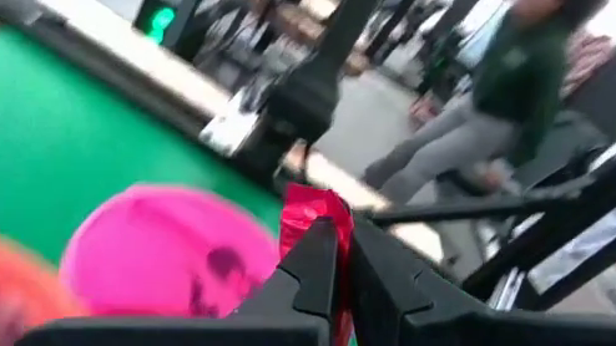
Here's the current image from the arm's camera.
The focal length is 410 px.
Find the distance between the pink bucket at (160, 252) and the spot at (582, 209). Use centimeters. Return JSON.
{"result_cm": 48.0}
What is the depth value of the spot at (582, 209)? Use centimeters. Return JSON.
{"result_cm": 48.6}
Less than 60 centimeters from the camera: is that where the spot at (87, 212) is? Return JSON.
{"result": true}
camera distance: the pink bucket at (160, 252) less than the spot at (287, 161)? Return JSON.
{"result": true}
